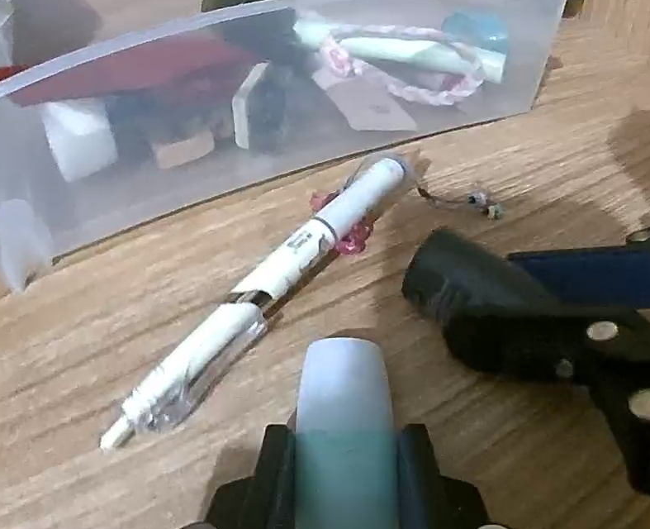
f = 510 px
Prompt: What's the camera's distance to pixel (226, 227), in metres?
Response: 0.185 metres.

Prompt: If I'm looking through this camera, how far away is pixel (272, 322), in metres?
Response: I'd estimate 0.156 metres.

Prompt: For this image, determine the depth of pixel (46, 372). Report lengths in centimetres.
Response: Estimated at 14.3 centimetres.

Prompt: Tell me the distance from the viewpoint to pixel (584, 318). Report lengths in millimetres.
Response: 103 millimetres, roughly.

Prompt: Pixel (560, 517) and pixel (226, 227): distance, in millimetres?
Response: Best guess: 146 millimetres.

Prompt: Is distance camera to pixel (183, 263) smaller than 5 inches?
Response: nope

